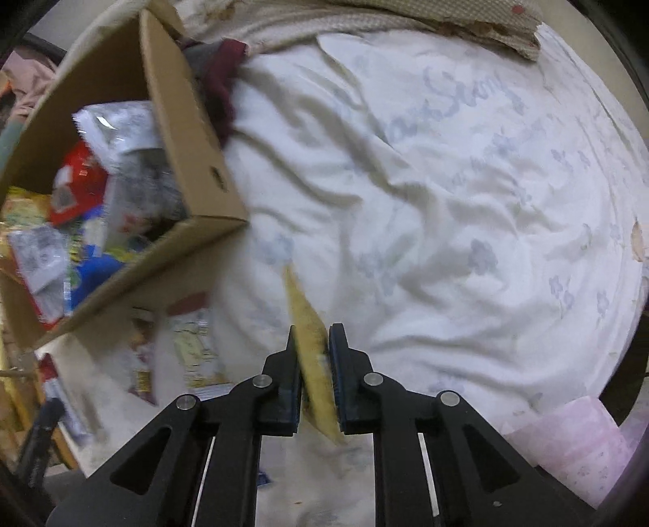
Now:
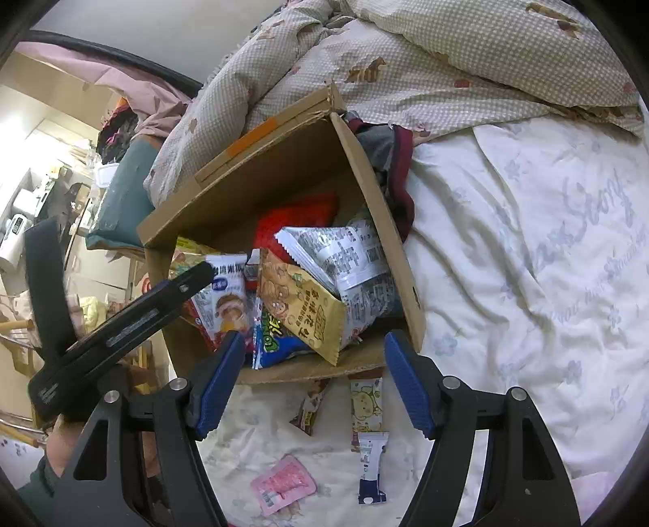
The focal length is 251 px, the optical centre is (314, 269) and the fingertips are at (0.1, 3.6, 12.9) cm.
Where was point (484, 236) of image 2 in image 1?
[315, 113]
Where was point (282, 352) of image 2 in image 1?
[86, 284]
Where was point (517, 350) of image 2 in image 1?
[383, 234]
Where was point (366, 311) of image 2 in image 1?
[145, 193]
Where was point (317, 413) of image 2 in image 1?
[152, 373]
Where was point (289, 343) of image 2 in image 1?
[89, 269]
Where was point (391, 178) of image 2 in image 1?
[206, 81]
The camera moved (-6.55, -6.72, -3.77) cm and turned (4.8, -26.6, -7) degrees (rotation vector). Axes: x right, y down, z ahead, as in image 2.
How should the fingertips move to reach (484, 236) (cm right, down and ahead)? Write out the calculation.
In image 1: (315, 113)
Lens distortion: too large to triangulate
Depth ≈ 18.5 cm
Right of the camera ≈ 15.1 cm
Down from the camera ≈ -3.0 cm
From the fingertips = (right, down, depth) − fingertips = (15.1, -3.0, 18.5) − (0.1, 3.6, 12.9) = (15.0, -6.6, 5.6) cm
If I closed now, would that point be between the fingertips? no
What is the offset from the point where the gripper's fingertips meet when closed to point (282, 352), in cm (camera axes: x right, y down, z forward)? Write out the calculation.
In image 1: (86, 284)
Lens distortion: too large to triangulate
Depth ≈ 22.1 cm
Right of the camera ≈ -3.0 cm
Down from the camera ≈ 7.6 cm
From the fingertips = (right, down, depth) − fingertips = (-3.0, 7.6, 22.1) − (0.1, 3.6, 12.9) = (-3.1, 4.0, 9.2) cm
If I closed now, would that point be between the fingertips? no
